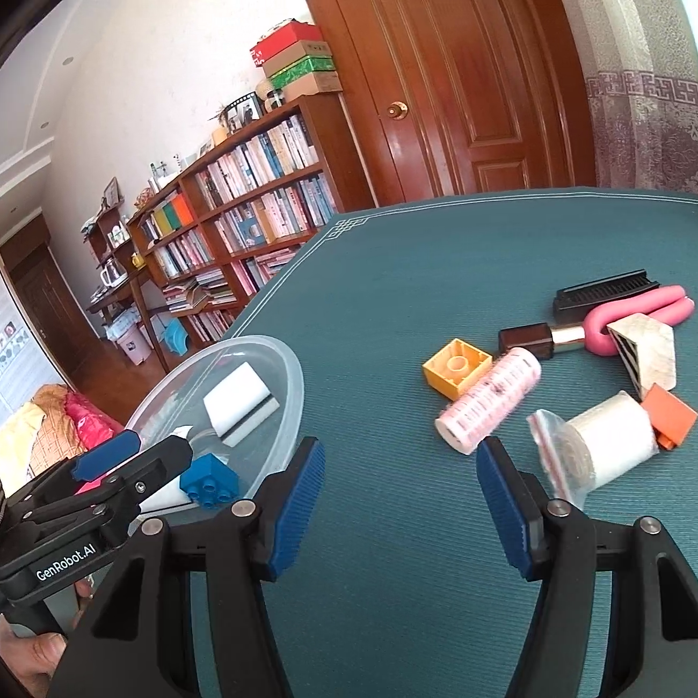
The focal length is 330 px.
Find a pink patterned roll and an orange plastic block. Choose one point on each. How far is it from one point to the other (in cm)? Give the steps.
Pink patterned roll: at (470, 420), depth ≈ 16.9 cm
Orange plastic block: at (458, 364), depth ≈ 20.9 cm
Difference across the image ≈ 2.9 cm
Depth difference = 20.9 − 16.9 = 4.0 cm
Distance = √(difference across the image² + depth difference²) = √(2.9² + 4.0²) = 4.9 cm
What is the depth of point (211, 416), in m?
0.225
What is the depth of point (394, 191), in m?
1.170
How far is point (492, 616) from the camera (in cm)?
11.1
